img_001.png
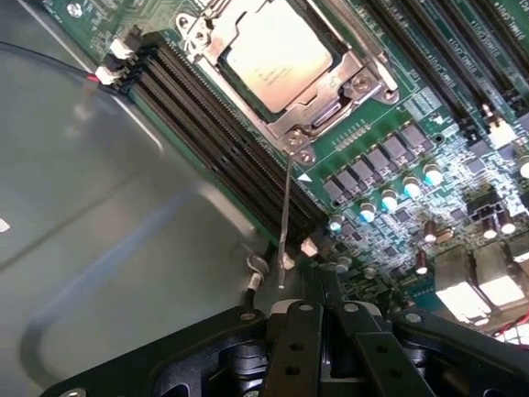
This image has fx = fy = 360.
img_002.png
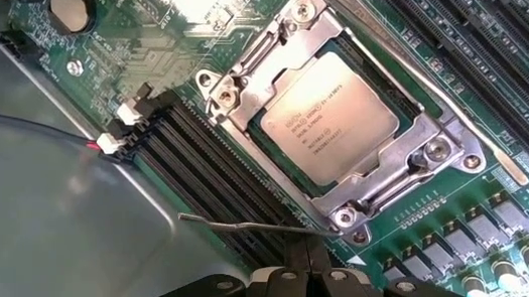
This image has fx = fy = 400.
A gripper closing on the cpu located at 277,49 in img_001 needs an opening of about 4.3cm.
